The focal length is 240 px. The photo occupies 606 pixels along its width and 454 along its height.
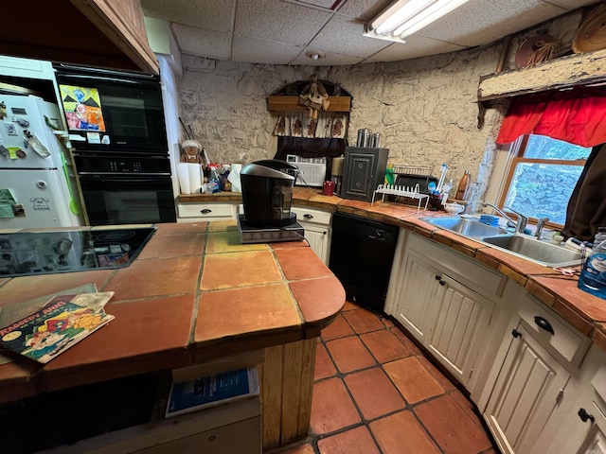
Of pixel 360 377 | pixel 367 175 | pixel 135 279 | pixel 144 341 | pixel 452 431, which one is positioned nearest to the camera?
pixel 144 341

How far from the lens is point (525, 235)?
1.47 meters

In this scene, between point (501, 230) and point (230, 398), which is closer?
point (230, 398)

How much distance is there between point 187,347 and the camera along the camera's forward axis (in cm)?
50

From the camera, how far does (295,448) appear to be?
111 centimetres

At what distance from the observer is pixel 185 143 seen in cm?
235

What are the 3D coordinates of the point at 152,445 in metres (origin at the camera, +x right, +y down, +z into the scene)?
(-0.34, 0.49, 0.53)

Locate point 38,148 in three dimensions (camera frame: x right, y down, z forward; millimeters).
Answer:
(-1906, -563, 1700)

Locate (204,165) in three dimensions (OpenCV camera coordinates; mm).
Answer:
(-1054, -661, 2516)

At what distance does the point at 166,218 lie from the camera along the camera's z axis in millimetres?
2111

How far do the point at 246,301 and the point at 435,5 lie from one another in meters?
1.83

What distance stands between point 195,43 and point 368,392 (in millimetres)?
2996

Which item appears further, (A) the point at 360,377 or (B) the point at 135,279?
(A) the point at 360,377

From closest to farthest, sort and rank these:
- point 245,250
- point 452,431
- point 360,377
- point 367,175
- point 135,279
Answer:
point 135,279 → point 245,250 → point 452,431 → point 360,377 → point 367,175

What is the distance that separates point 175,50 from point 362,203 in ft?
6.91

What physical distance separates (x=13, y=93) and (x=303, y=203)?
2.20 metres

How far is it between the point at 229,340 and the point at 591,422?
43.4 inches

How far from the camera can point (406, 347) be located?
1.73 metres

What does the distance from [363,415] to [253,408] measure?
973 mm

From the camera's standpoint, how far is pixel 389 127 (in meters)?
2.37

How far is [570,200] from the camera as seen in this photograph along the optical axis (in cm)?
142

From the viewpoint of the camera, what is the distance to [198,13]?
63.2 inches

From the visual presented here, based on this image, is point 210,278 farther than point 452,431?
No
